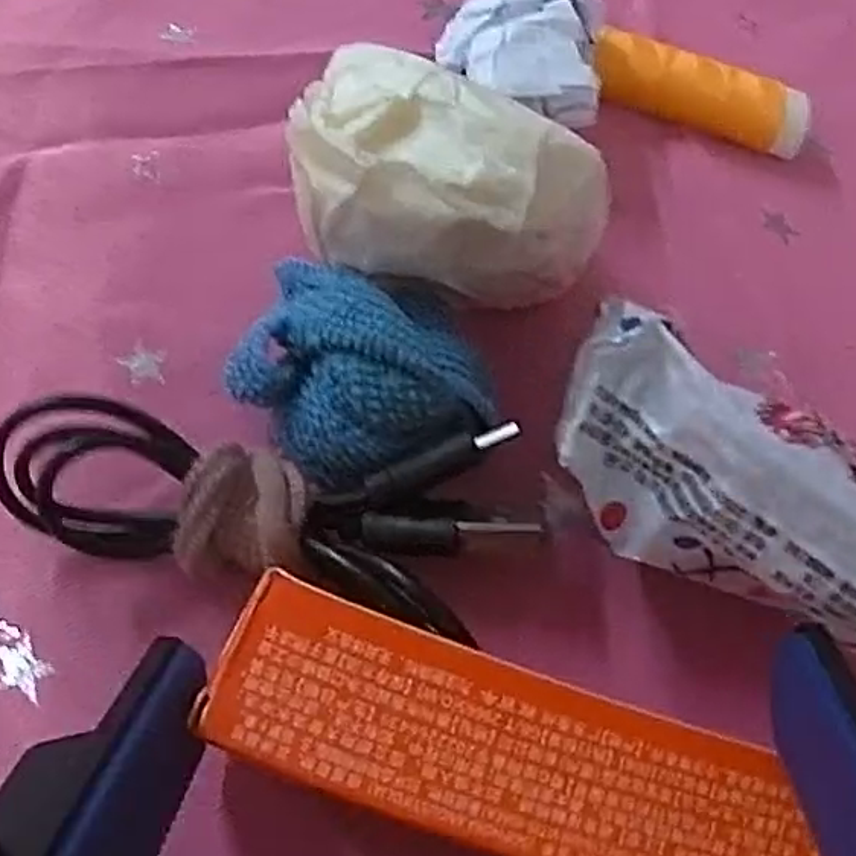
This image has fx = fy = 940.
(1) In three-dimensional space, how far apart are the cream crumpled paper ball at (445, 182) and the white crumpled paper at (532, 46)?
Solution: 6.3 cm
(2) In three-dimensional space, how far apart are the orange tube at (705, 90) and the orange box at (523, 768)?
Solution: 14.8 cm
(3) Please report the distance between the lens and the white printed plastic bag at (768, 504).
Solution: 11.5 cm
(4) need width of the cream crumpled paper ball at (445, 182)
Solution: 3.0 cm
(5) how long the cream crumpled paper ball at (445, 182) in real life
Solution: 4.9 cm
